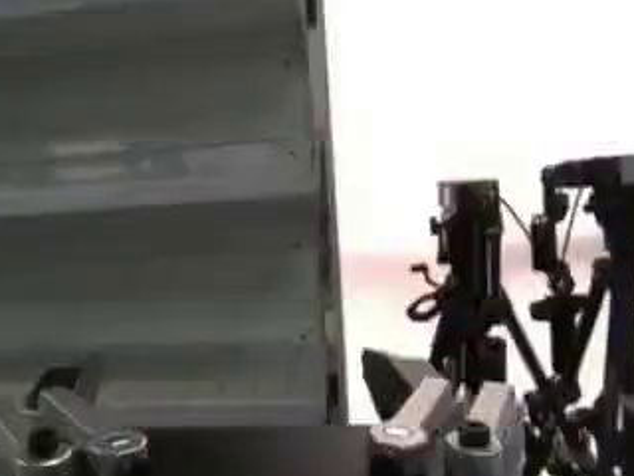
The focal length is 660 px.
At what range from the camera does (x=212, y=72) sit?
1435mm

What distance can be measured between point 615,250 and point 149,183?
803 millimetres

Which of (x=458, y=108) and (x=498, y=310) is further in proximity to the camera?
(x=458, y=108)

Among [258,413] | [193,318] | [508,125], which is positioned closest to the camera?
[258,413]

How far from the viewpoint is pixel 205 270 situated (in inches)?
55.57

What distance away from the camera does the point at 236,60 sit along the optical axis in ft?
4.70

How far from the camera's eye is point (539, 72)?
1614 millimetres

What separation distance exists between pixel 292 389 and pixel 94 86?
0.83 m

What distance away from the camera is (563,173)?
1.16m

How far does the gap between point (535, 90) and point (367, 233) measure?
0.54 m

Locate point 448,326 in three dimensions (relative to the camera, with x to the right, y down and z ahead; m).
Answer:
(0.218, 0.150, 1.165)

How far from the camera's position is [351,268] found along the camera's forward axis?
145.8cm

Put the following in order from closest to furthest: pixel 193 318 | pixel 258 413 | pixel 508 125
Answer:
pixel 258 413 → pixel 193 318 → pixel 508 125

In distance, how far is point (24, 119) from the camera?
1447 mm

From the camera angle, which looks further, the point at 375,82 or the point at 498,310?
the point at 375,82

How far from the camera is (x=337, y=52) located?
1512 mm

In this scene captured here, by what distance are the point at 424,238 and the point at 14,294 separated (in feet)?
3.10

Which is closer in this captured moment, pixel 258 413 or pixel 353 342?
pixel 258 413

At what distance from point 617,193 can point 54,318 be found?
45.38 inches

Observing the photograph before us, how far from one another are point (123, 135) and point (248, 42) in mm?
347

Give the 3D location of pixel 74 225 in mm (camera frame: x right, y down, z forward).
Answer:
(-546, -28, 1413)

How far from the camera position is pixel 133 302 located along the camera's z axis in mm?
1421

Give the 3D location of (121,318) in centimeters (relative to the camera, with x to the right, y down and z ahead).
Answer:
(-43.8, 18.0, 142.4)
